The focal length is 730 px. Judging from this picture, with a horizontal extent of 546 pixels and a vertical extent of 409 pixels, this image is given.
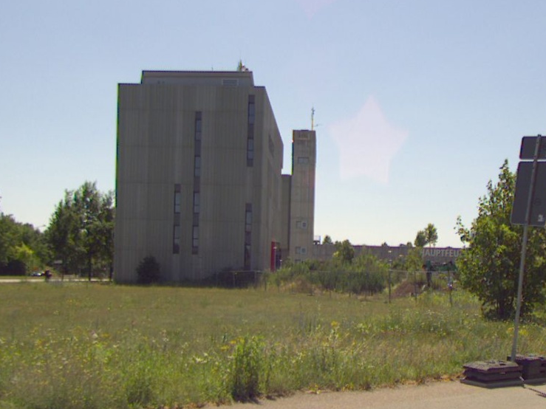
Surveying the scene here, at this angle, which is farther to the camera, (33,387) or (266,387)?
(266,387)

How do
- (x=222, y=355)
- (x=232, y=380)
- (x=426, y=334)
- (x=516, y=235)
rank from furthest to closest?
(x=516, y=235)
(x=426, y=334)
(x=222, y=355)
(x=232, y=380)

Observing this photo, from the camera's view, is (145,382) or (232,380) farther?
(232,380)

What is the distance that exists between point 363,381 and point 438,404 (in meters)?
1.37

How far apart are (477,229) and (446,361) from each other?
13590 millimetres

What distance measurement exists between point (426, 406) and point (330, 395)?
1134 millimetres

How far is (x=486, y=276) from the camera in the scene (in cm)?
2398

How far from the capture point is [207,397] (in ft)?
25.8

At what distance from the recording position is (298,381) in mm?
8806

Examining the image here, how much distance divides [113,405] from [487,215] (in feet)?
61.4

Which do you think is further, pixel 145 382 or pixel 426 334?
pixel 426 334

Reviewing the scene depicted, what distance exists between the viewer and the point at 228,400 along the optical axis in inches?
309

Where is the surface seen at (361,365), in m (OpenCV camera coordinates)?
(1.18, 2.07, 9.55)

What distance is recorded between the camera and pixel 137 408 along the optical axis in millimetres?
7235

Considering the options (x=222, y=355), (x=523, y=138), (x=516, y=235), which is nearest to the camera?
(x=222, y=355)

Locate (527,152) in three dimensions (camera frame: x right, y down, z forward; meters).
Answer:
(3.78, -0.74, 10.82)

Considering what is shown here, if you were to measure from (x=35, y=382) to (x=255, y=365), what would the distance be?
2.58 metres

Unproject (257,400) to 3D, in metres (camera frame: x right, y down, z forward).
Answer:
(-0.16, 2.09, 7.97)

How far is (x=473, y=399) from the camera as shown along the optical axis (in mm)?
8515

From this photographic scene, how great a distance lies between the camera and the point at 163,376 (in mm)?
8099

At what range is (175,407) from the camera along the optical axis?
7.47 m

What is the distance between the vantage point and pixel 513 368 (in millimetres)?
10086

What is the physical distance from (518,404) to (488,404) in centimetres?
46
